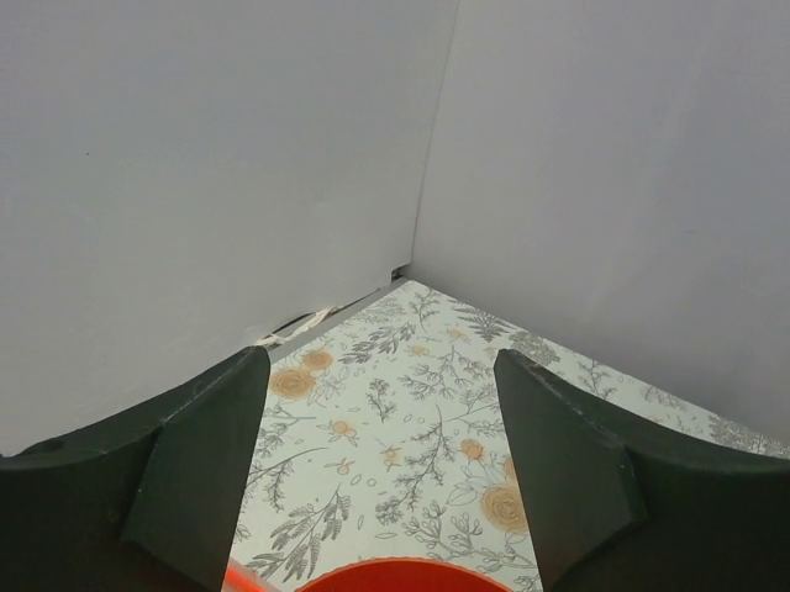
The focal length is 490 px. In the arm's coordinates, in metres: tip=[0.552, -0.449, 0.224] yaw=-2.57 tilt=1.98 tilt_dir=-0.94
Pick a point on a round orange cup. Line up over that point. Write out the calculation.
Round orange cup: pixel (390, 574)
Going straight down, the gripper lands at: (348, 557)
Gap right in the picture ≈ 0.018 m
Gap up in the picture ≈ -0.001 m
Picture right, in the arm's axes = (cos(yaw), sin(yaw)) = (cos(-2.57), sin(-2.57)) = (-0.841, -0.541)
Picture up, in the arm's axes = (-sin(yaw), cos(yaw)) = (0.541, -0.841)
Move = gap right × picture right + gap up × picture up = 0.018 × (-0.841, -0.541) + (-0.001) × (0.541, -0.841) = (-0.016, -0.009) m
Goal = tip + move = (0.552, -0.449) + (-0.016, -0.009) = (0.536, -0.458) m
Length of the move = √((-0.016)² + (-0.009)²) = 0.018 m
Already lined up (within 0.02 m)? 0.018 < 0.02, so yes
